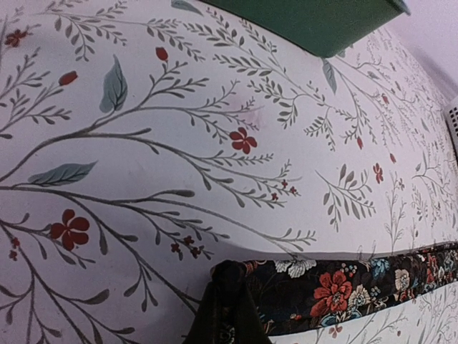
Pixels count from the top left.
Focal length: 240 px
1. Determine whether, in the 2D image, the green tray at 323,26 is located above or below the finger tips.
The green tray at 323,26 appears above the finger tips in the 2D image.
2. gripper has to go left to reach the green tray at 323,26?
no
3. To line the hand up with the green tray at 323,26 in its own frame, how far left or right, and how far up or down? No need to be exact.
It's 3 inches to the right and 5 inches up.
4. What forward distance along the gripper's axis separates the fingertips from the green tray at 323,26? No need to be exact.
I'd say 4 inches.
